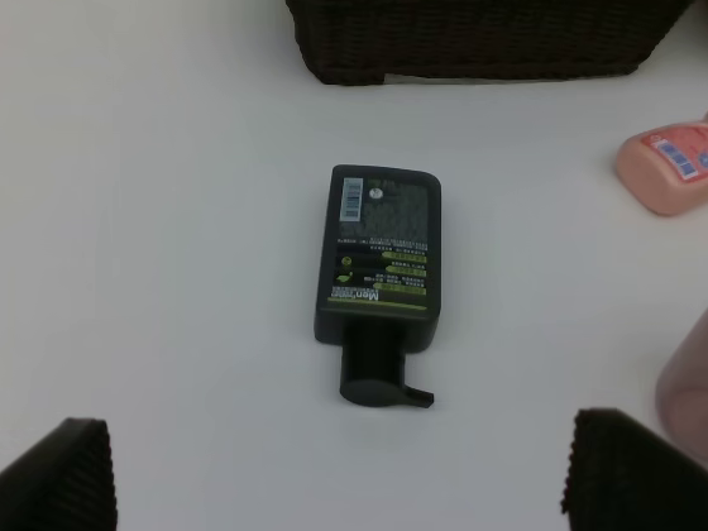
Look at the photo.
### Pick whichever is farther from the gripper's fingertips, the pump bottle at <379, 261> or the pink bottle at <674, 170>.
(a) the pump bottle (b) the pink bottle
(b)

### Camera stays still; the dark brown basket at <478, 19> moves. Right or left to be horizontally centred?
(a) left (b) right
(a)

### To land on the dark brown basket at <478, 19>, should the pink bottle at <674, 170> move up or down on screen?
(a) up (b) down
(a)

